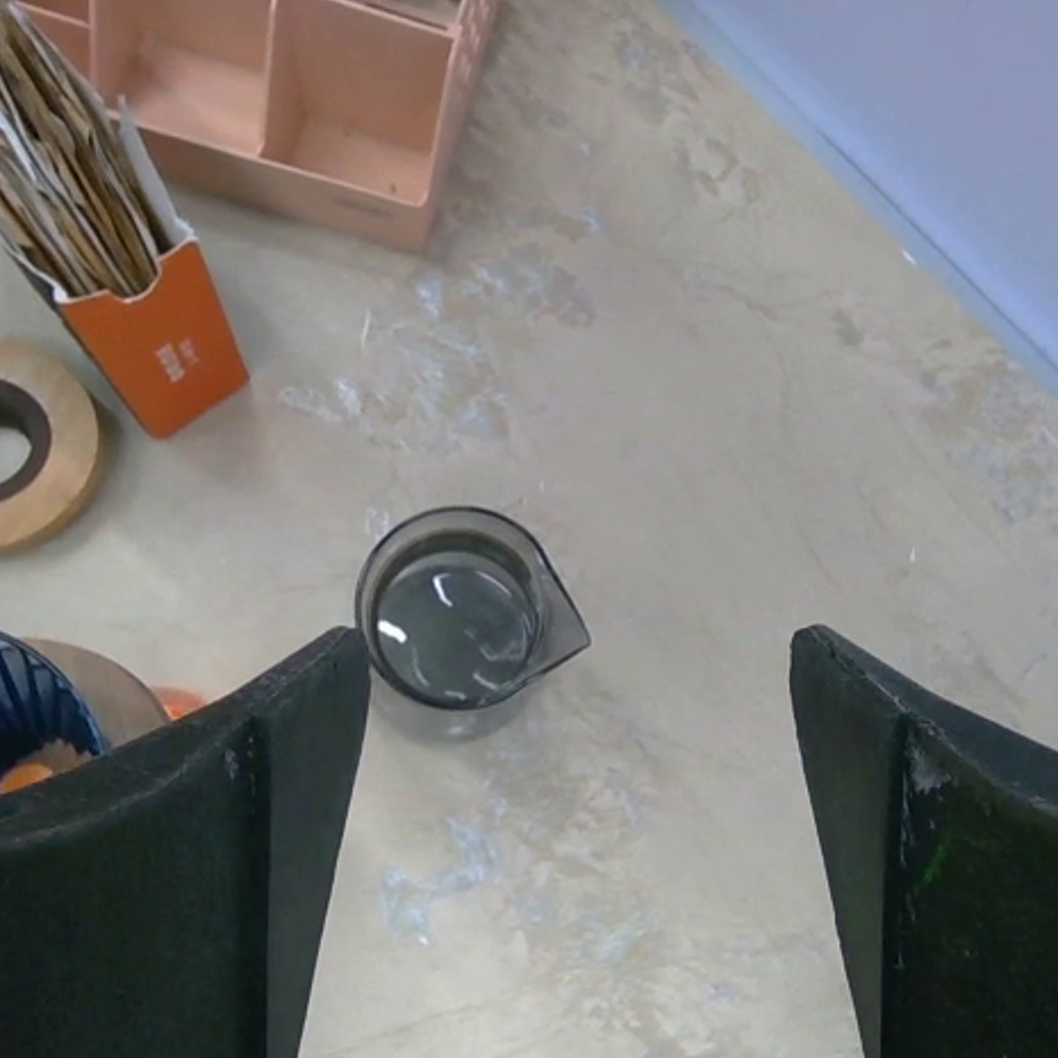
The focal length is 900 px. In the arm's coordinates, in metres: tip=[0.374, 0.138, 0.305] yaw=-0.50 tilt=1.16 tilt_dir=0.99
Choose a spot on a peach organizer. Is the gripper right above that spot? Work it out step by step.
Peach organizer: at (315, 105)
Spot straight below the gripper: (472, 737)
Gap right in the image ≈ -0.094 m
Gap up in the image ≈ 0.327 m
Image right, in the arm's axes = (cos(yaw), sin(yaw)) = (cos(-0.50), sin(-0.50)) = (0.878, -0.479)
Image up, in the arm's axes = (-sin(yaw), cos(yaw)) = (0.479, 0.878)
Move = gap right × image right + gap up × image up = -0.094 × (0.878, -0.479) + 0.327 × (0.479, 0.878) = (0.074, 0.332) m
New position = tip + move = (0.374, 0.138) + (0.074, 0.332) = (0.448, 0.470) m
Distance to move = √(0.074² + 0.332²) = 0.340 m
Lined up (within 0.02 m)? 0.340 ≥ 0.02, so no
